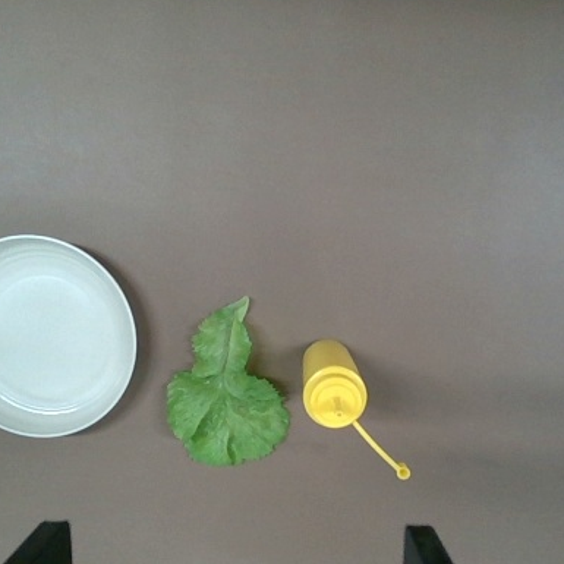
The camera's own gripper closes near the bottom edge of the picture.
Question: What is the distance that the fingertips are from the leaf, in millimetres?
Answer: 401 mm

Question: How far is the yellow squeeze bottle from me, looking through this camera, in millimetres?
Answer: 413 mm

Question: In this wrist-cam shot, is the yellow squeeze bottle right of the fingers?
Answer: Yes

